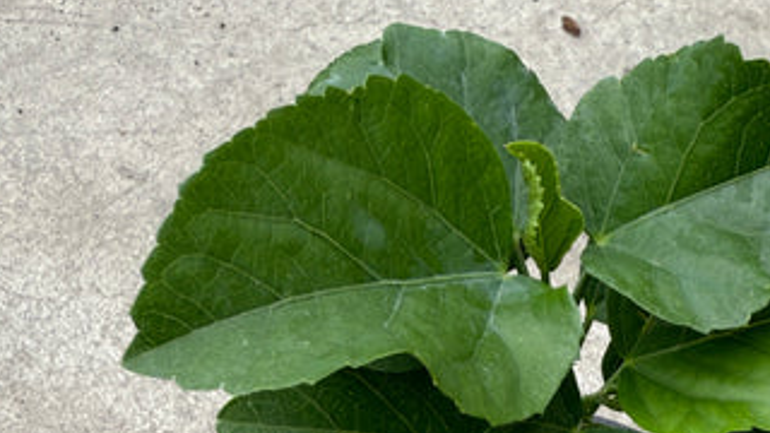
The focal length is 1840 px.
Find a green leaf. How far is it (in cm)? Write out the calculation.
Pixel: (352, 261)
Edges: (160, 246), (573, 304)
Size in the image = sqrt((573 - 160)**2 + (304 - 246)**2) = 417 px
True size ~ 9.2 cm
Distance = focal length * true size / size in the image = 1840 * 9.2 / 417 = 40.6 cm
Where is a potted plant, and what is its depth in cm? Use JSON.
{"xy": [494, 414], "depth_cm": 40.3}
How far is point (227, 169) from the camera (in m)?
0.400
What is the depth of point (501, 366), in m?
0.409
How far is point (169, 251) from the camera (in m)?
0.400
